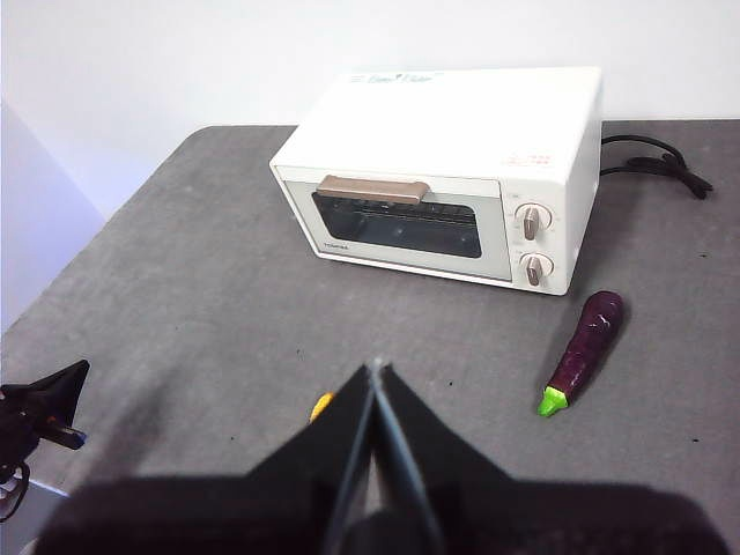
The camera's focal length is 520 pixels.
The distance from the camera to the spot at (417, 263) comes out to 69.8cm.
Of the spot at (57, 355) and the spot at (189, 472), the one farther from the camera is the spot at (57, 355).
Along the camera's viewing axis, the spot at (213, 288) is 82.2cm out.
